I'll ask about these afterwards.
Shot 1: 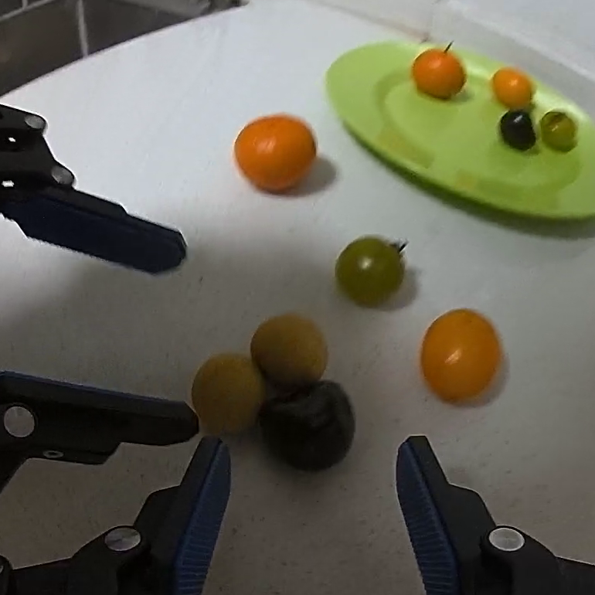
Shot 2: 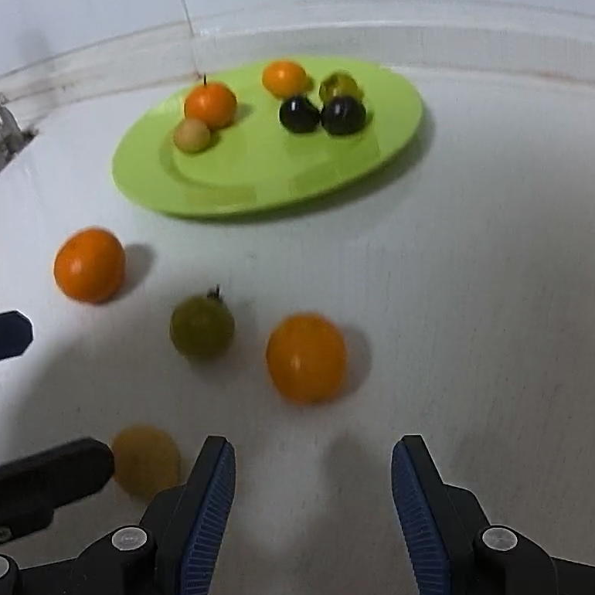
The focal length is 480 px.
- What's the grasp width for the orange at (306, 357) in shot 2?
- About 30 millimeters across.
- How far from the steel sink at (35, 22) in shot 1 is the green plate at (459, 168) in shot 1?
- Best guess: 645 millimeters.
